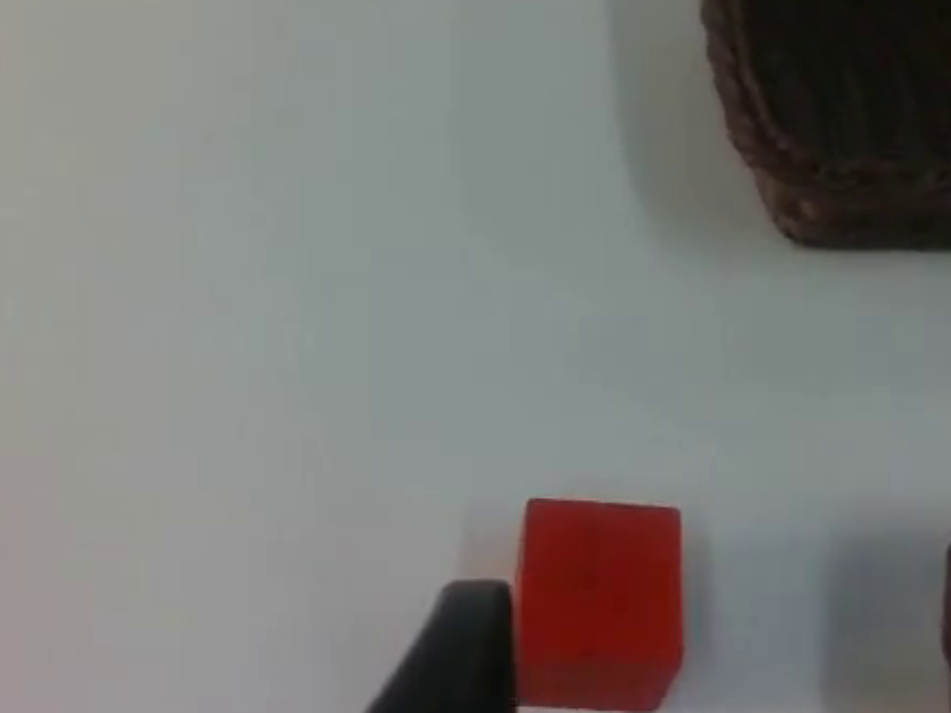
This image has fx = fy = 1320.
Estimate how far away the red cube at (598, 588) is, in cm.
41.7
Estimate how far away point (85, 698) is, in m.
0.410
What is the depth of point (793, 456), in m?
0.481
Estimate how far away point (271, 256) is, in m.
0.512
